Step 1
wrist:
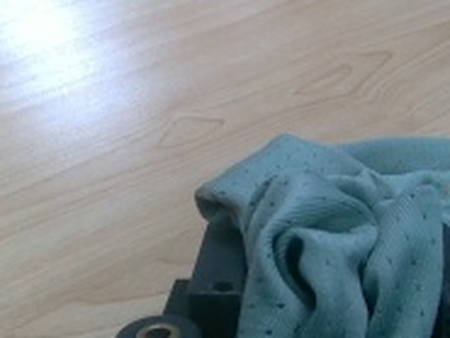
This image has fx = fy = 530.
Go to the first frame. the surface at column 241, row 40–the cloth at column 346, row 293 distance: 22.0 centimeters
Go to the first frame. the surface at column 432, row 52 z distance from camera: 27.0 centimeters
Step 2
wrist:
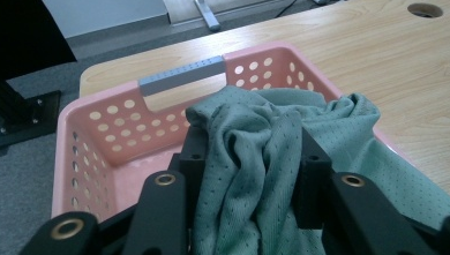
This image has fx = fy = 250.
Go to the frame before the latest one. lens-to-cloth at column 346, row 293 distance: 7.5 centimeters
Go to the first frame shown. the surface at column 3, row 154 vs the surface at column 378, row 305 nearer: the surface at column 378, row 305
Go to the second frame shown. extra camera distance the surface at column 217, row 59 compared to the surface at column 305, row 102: 10.7 centimeters
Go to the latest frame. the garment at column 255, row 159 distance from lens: 7.8 centimeters
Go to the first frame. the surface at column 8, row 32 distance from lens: 28.4 centimeters
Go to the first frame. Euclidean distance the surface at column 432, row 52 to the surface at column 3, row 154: 20.9 centimeters
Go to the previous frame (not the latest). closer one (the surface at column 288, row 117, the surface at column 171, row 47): the surface at column 288, row 117
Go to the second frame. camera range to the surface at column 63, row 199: 15.4 centimeters
